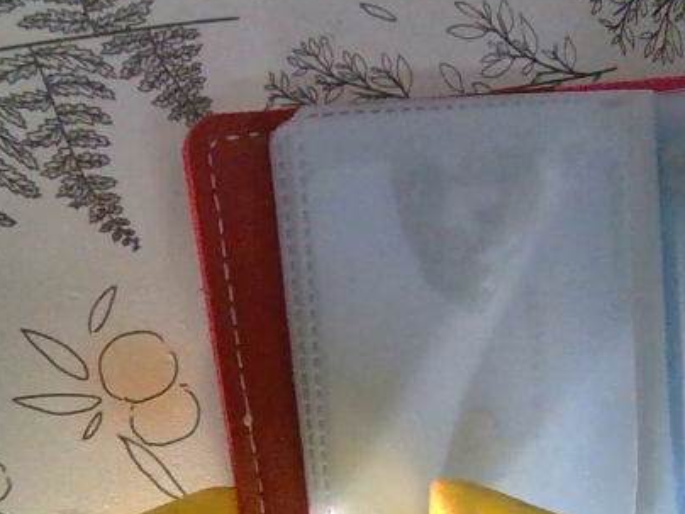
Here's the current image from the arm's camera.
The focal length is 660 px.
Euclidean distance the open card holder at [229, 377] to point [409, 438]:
26 mm
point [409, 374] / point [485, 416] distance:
13 mm
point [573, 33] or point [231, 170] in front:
point [231, 170]
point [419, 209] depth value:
89 mm
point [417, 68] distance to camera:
101 mm
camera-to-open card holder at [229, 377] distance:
87 mm
